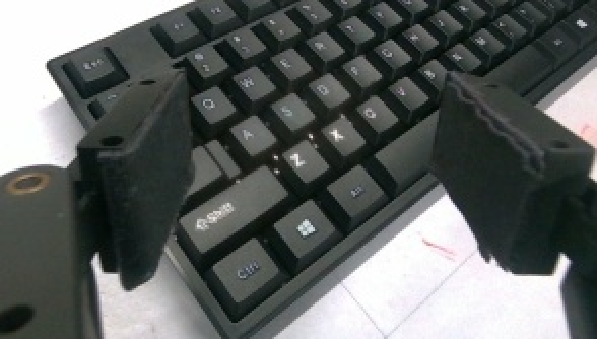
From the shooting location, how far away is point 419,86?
0.189m

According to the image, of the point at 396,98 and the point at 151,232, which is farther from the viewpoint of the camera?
the point at 396,98

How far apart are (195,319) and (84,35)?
0.447 ft

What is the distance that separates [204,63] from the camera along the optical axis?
17.1 centimetres

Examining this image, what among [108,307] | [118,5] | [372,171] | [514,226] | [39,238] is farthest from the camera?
[118,5]

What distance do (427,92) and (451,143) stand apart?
8.9 cm

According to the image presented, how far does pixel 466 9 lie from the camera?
0.213m

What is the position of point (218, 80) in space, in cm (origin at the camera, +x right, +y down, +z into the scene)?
(-3.2, -3.5, 17.2)

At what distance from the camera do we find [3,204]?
0.070 m

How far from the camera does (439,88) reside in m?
0.188

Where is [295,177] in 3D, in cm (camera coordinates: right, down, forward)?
(-0.1, 0.3, 15.7)

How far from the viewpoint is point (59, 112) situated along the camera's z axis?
0.571ft

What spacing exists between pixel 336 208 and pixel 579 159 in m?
0.087

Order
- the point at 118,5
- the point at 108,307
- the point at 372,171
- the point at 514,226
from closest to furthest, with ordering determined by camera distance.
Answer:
the point at 514,226
the point at 108,307
the point at 372,171
the point at 118,5

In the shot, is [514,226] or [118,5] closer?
[514,226]

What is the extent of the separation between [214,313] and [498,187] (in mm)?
89

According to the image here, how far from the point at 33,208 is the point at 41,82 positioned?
13.6 cm

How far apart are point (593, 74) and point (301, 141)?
0.582 ft

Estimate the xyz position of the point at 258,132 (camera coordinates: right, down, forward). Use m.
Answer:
(-0.015, -0.014, 0.161)

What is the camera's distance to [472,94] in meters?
0.098

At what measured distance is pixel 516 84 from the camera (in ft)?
0.655

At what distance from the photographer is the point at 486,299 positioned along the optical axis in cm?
16.6

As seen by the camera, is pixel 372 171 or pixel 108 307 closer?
pixel 108 307
